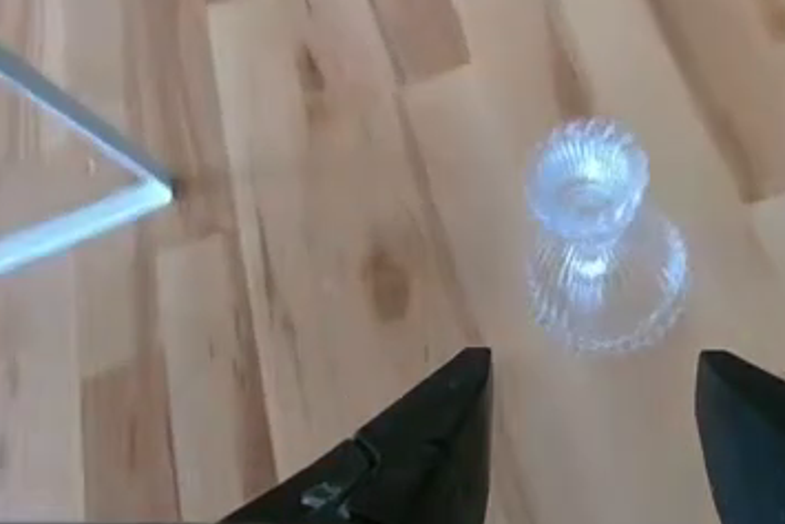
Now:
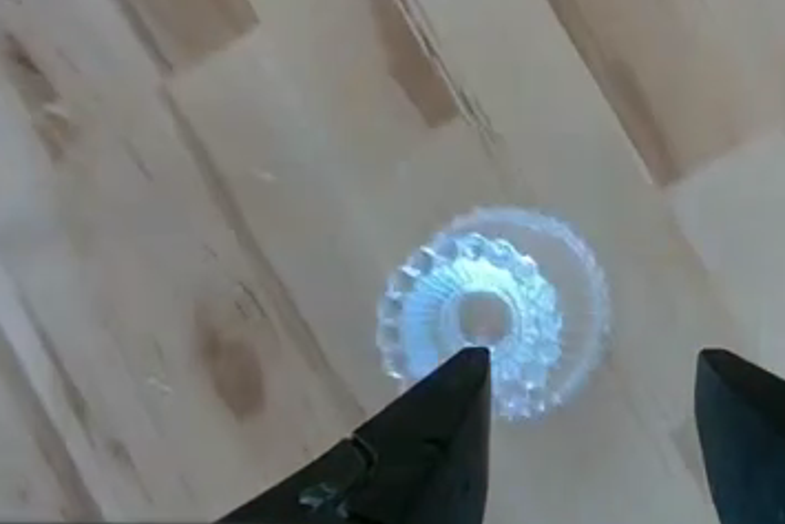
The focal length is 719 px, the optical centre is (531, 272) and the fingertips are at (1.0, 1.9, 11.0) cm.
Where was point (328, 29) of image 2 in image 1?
[518, 71]
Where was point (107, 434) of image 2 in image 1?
[284, 312]
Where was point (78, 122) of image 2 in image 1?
[333, 106]
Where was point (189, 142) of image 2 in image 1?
[403, 128]
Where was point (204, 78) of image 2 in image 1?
[425, 91]
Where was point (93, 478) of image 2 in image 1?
[264, 344]
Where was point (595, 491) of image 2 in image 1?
[657, 430]
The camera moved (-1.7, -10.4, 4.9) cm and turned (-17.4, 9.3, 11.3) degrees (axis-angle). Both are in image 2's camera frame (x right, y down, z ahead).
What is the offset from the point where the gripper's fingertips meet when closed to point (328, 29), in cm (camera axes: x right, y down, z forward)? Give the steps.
In image 1: (518, 71)
Lens distortion: small
Corrected for the turn = (518, 71) rotated by (17.4, -9.3, -11.3) degrees = (318, -182)
Shift in y = -182 - 29 = -211 px
Pixels from centre = -182 - 272 = -454 px
Depth = (focal length * move down - pixels from centre * move ahead) / shift = (719 * (-10.4) - (-454) * 4.9) / (-211) = (-7477.6 - (-2224.6)) / (-211) = -5253 / (-211) = 24.9 cm
Right of the camera = (x - centre x) * depth / focal length = (328 - 531) * 24.9 / 719 = -7.0 cm
Down from the camera = (y - centre y) * depth / focal length = (29 - 272) * 24.9 / 719 = -8.4 cm
From the fingertips = (right, down, depth) - fingertips = (-7.0, -8.4, 24.9) - (1.0, 1.9, 11.0) = (-8.0, -10.3, 13.9) cm
Would the fingertips close on that exact spot? no
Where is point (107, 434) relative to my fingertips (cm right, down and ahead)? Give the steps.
In image 1: (284, 312)
Lens distortion: small
Corrected for the turn = (284, 312) rotated by (17.4, -9.3, -11.3) degrees = (129, 151)
Shift in y = 151 - 434 = -283 px
Pixels from centre = 151 - 272 = -121 px
Depth = (focal length * move down - pixels from centre * move ahead) / shift = (719 * (-10.4) - (-121) * 4.9) / (-283) = (-7477.6 - (-592.9)) / (-283) = -6884.7 / (-283) = 24.3 cm
Right of the camera ≈ -14.5 cm
Down from the camera ≈ 5.5 cm
From the fingertips = (right, down, depth) - fingertips = (-14.5, 5.5, 24.3) - (1.0, 1.9, 11.0) = (-15.5, 3.6, 13.3) cm
Would the fingertips close on that exact spot? no
